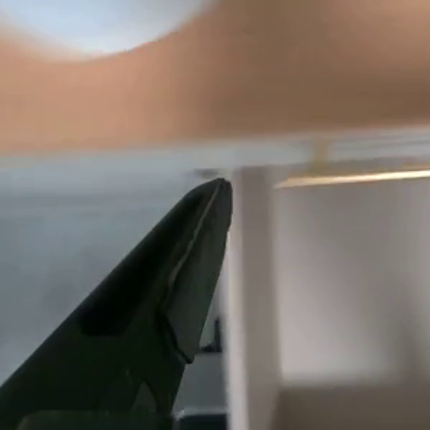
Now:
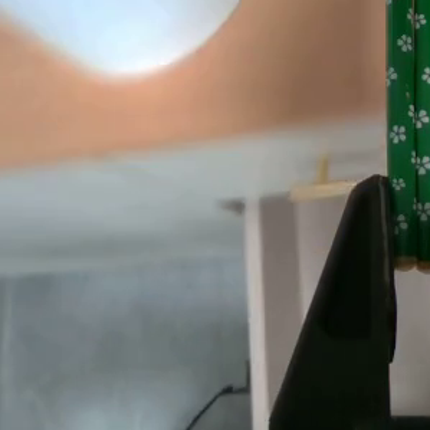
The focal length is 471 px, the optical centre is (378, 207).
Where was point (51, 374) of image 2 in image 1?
out of view
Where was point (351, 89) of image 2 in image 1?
[382, 92]
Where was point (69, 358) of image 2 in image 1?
[11, 309]
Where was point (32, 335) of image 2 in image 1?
out of view
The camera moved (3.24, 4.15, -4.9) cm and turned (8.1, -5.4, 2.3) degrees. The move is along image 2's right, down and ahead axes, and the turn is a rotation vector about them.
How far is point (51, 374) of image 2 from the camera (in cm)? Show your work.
In image 1: out of view, so can't triangulate
Estimated depth ≈ 104.3 cm
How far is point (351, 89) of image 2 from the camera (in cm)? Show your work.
In image 1: (382, 92)
Lens distortion: small
Without the rotation = (382, 92) rotated by (-8.1, 5.4, -2.3) degrees = (423, 159)
Disparity in x = 423 - 351 = 72 px
Pixels from centre = 423 - 378 = 45 px
Depth = (focal length * move right - pixels from centre * move ahead) / disparity = (471 * 3.24 - 45 * (-4.9)) / 72 = (1526.04 - (-220.5)) / 72 = 1746.54 / 72 = 24.3 cm
